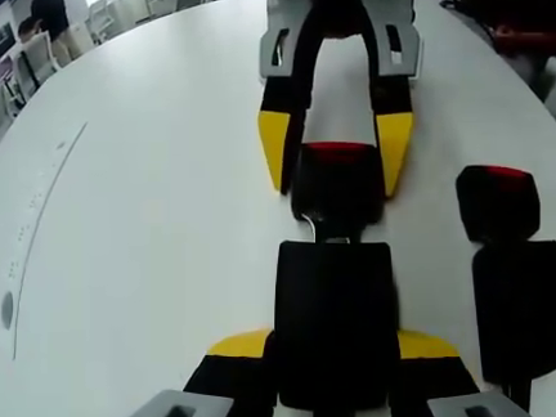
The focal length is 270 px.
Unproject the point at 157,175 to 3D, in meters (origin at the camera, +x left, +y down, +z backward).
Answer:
(0.096, -0.025, -0.201)

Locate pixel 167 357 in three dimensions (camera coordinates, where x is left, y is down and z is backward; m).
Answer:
(0.065, 0.082, -0.128)

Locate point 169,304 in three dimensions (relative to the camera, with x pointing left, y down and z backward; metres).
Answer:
(0.066, 0.055, -0.145)

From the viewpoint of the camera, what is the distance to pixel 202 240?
0.16 meters

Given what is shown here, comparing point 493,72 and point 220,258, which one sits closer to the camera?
point 220,258

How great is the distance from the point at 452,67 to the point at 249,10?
0.36 meters

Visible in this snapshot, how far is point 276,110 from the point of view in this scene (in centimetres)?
15.5

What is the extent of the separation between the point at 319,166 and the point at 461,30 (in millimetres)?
390

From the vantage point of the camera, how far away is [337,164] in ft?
0.47

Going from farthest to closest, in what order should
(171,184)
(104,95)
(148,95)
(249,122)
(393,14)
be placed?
(104,95) > (148,95) > (249,122) > (171,184) > (393,14)

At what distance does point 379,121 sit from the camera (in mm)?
135

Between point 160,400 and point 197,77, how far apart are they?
29.9cm

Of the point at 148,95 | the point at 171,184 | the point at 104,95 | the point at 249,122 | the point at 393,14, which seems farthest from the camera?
the point at 104,95

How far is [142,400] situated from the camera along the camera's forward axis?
0.379ft

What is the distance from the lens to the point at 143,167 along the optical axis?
0.21 m

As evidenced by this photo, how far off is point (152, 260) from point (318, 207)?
0.364 feet

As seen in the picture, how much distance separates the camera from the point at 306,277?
0.339ft

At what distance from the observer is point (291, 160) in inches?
6.52

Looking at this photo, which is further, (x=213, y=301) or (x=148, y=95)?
(x=148, y=95)

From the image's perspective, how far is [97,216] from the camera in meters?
0.19

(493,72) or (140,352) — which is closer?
(140,352)

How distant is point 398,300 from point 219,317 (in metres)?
0.09

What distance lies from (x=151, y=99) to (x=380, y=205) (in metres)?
0.27
